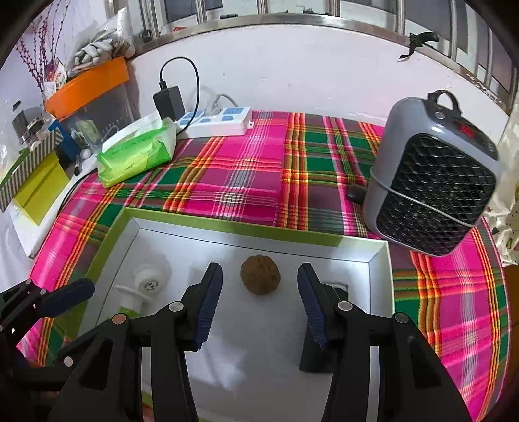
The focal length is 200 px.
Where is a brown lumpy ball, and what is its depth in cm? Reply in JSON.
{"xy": [260, 273], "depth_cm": 13.6}
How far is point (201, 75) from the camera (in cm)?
36.0
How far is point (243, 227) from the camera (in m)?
0.150
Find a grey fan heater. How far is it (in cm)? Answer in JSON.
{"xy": [409, 192], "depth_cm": 11.5}
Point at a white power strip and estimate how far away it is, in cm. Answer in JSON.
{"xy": [231, 122], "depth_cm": 29.2}
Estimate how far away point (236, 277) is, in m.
0.157
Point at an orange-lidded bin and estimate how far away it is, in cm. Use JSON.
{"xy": [105, 103], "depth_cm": 32.6}
